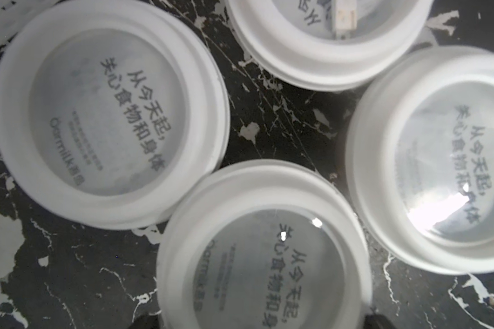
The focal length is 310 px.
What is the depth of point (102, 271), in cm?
17.0
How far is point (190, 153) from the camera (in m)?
0.101
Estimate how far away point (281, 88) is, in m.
0.169
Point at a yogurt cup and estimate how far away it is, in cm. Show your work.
Position in the image: (110, 102)
Edge pixels: (26, 193), (188, 29)
Size in pixels = √((188 - 26)² + (193 - 29)²) = 231 px
Physical size ≈ 7.4 cm
Depth = focal length × physical size / size in pixels = 310 × 7.4 / 231 = 9.9 cm
